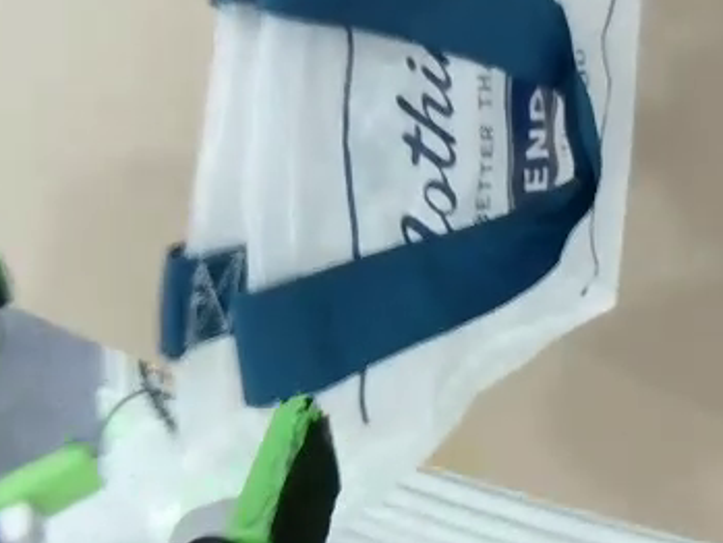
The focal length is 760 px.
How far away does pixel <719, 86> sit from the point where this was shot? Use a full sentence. Looking through the camera, pixel <719, 86> is about 40 centimeters away.
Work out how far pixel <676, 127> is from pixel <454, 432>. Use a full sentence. From pixel <676, 127> to pixel <454, 432> it is 27 centimeters.
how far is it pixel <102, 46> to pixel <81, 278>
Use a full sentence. Between pixel <102, 46> and pixel <81, 278>, the distance is 23 centimeters.
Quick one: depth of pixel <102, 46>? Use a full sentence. The camera is separated from pixel <102, 46> by 65 centimeters.
